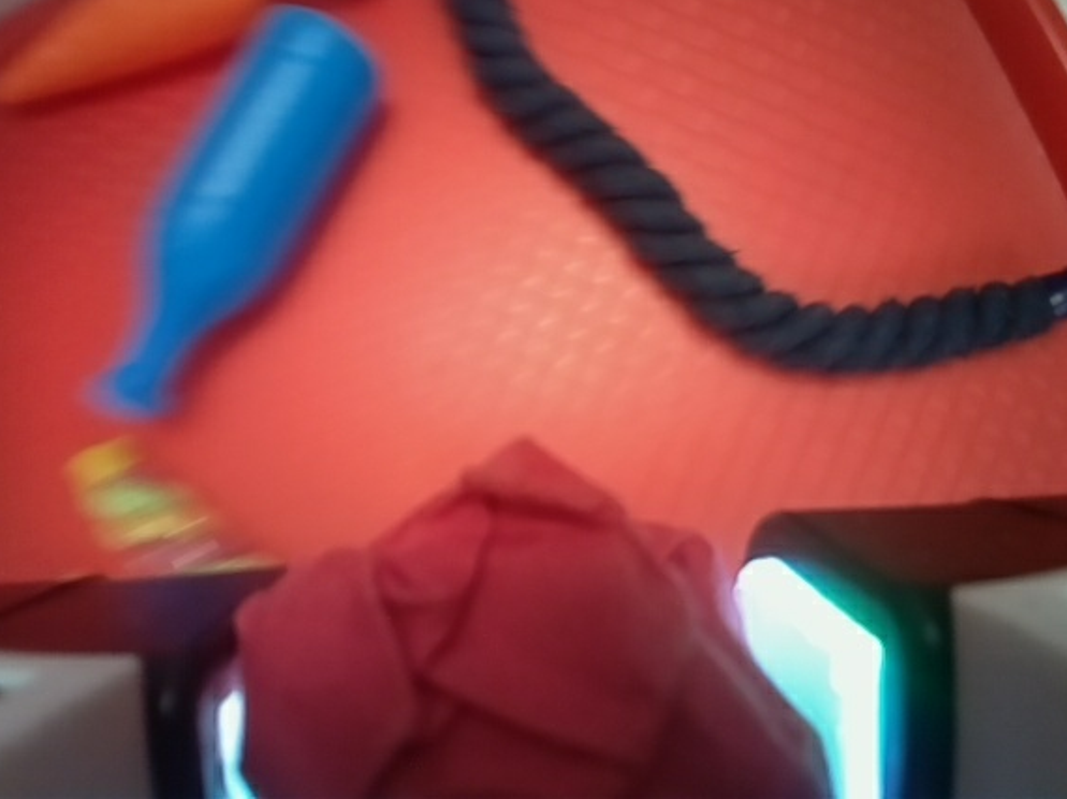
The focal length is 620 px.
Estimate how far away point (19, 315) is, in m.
0.173
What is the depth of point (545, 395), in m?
0.166
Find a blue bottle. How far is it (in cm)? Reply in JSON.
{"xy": [242, 199], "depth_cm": 15.1}
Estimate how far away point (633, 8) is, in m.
0.176
